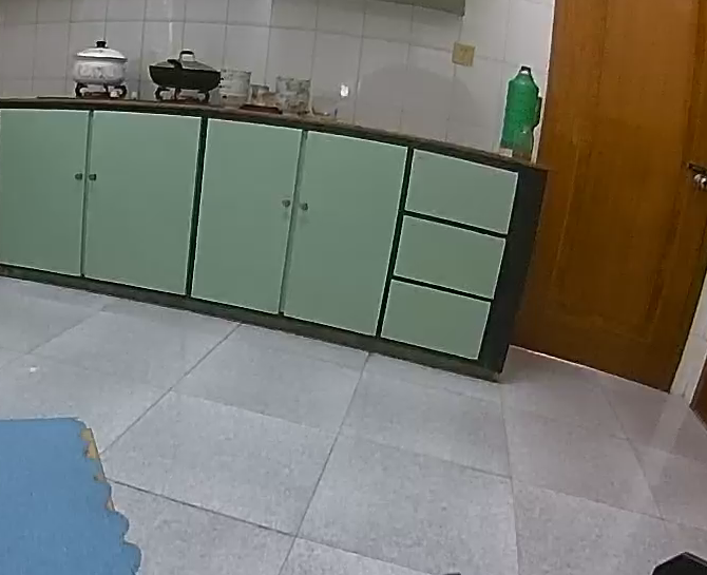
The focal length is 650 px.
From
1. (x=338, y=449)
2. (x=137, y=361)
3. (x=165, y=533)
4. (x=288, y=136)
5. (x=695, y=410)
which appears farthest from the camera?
(x=695, y=410)

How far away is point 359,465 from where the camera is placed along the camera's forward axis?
5.122ft

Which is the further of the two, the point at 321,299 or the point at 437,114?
the point at 437,114

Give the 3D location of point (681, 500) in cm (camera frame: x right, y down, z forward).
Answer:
(104.0, 57.0, 173.8)

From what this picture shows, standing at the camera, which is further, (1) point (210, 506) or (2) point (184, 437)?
(2) point (184, 437)

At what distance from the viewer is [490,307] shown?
2.25 m

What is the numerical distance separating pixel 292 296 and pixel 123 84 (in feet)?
4.02

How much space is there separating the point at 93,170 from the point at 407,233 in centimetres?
119.3

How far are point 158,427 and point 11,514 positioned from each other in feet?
3.90

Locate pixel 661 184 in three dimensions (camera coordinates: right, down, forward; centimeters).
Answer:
(134.4, -48.7, 256.7)

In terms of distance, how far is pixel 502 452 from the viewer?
179.5 centimetres

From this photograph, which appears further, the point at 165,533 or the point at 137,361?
the point at 137,361

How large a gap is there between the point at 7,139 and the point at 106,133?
46.1cm

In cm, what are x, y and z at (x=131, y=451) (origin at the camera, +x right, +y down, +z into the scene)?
(-50.6, 37.3, 139.5)

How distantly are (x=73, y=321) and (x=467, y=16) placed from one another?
1984 millimetres

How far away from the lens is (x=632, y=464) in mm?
1896

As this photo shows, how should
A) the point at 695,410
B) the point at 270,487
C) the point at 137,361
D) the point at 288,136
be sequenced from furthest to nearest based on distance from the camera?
the point at 695,410 → the point at 288,136 → the point at 137,361 → the point at 270,487

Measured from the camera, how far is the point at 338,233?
2.27 metres

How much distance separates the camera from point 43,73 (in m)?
2.78

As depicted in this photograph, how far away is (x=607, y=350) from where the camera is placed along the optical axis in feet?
9.01

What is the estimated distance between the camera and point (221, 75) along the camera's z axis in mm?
2434

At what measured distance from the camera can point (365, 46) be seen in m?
2.62

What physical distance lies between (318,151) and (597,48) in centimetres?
133.0
